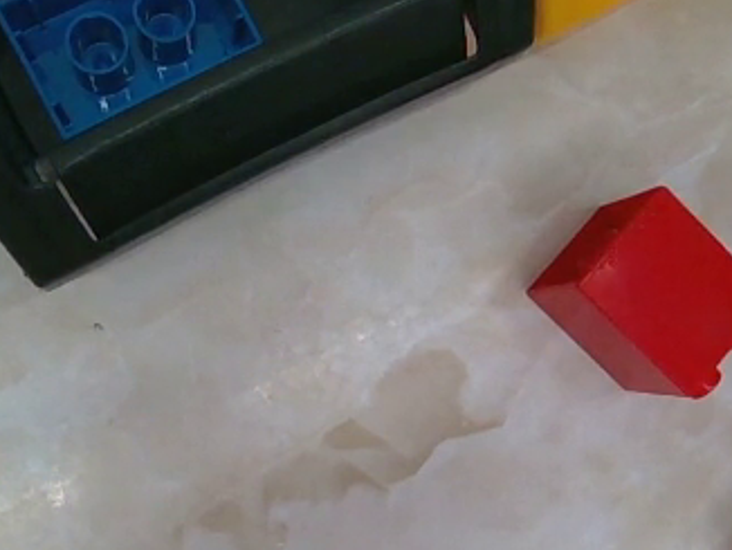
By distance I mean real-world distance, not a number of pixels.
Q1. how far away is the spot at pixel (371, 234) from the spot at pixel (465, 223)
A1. My estimate is 2.5 centimeters.

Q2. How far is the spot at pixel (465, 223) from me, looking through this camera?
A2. It's 22.8 centimeters away.

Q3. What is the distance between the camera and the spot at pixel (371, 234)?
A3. About 22.4 centimeters from the camera.

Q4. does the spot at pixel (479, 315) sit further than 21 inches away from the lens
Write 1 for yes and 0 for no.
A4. 0

